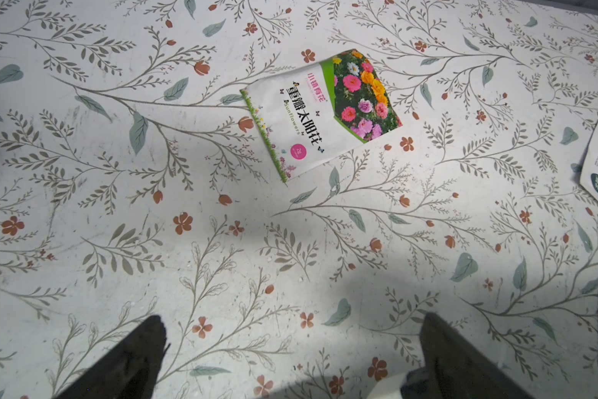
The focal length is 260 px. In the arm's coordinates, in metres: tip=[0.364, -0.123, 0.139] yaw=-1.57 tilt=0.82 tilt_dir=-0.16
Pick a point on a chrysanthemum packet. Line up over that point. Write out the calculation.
Chrysanthemum packet: at (320, 108)
Going straight down, the gripper lands at: (261, 300)
Offset right in the image ≈ 0.055 m
Offset up in the image ≈ 0.175 m
Image right, in the arm's axes = (cos(yaw), sin(yaw)) = (cos(-1.57), sin(-1.57)) = (0.001, -1.000)
Image up, in the arm's axes = (-sin(yaw), cos(yaw)) = (1.000, 0.001)
Move = offset right * image right + offset up * image up = 0.055 * (0.001, -1.000) + 0.175 * (1.000, 0.001) = (0.175, -0.055) m
Target = tip + move = (0.364, -0.123) + (0.175, -0.055) = (0.539, -0.178) m
Distance to move = sqrt(0.175^2 + (-0.055)^2) = 0.183 m
Lined up to begin with (within 0.02 m)? 0.183 >= 0.02, so no
